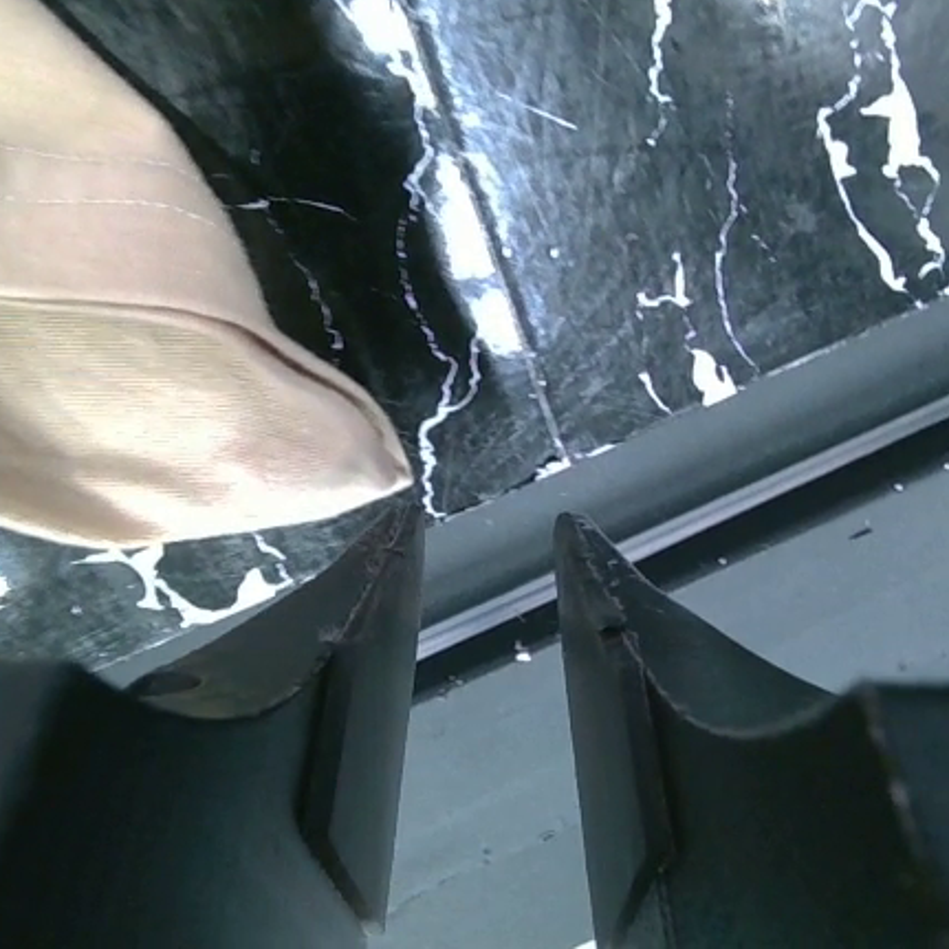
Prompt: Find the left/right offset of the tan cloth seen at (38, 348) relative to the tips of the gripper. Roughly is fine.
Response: Looks like 3 in to the left.

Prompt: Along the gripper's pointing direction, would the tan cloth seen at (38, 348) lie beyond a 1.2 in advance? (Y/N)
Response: N

